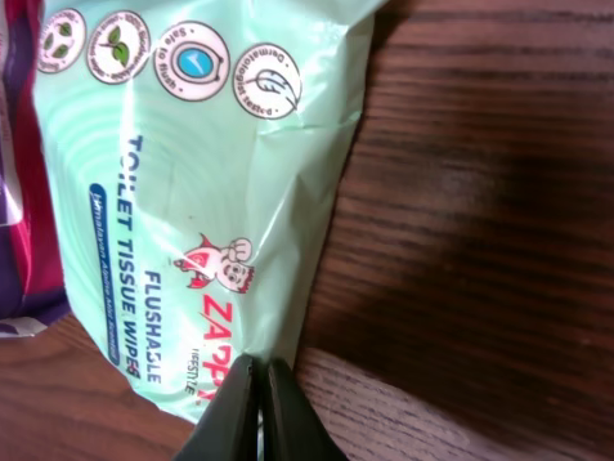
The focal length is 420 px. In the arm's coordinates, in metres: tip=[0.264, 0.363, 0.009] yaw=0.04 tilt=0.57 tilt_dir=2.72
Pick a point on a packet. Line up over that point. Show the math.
Packet: pixel (200, 89)
Going straight down, the gripper lands at: (294, 348)
Offset right in the image ≈ -0.011 m
Offset up in the image ≈ 0.064 m
Image right, in the arm's axes = (cos(yaw), sin(yaw)) = (cos(0.04), sin(0.04)) = (0.999, 0.040)
Image up, in the arm's axes = (-sin(yaw), cos(yaw)) = (-0.040, 0.999)
Move = offset right * image right + offset up * image up = -0.011 * (0.999, 0.040) + 0.064 * (-0.040, 0.999) = (-0.014, 0.063) m
Target = tip + move = (0.264, 0.363) + (-0.014, 0.063) = (0.250, 0.426) m
Length of the move = sqrt((-0.014)^2 + 0.063^2) = 0.065 m
Lined up already (within 0.02 m)? 0.065 >= 0.02, so no
